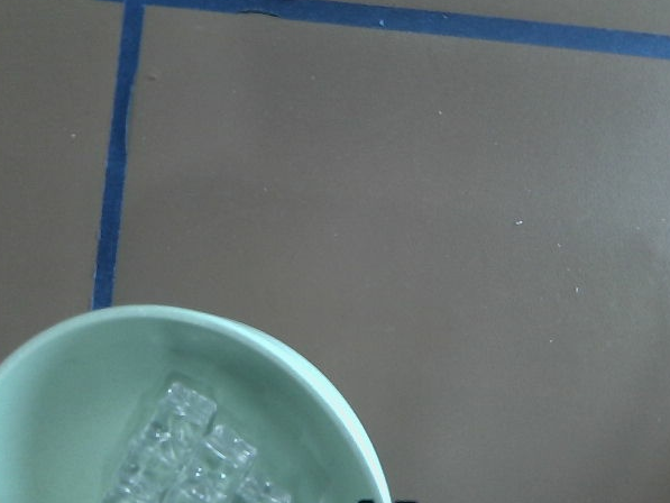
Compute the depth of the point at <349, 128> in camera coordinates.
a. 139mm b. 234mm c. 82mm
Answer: b
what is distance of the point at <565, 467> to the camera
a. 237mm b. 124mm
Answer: a
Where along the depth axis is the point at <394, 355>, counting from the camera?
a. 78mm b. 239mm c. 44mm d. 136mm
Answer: b
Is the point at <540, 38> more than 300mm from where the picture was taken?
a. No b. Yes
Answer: a
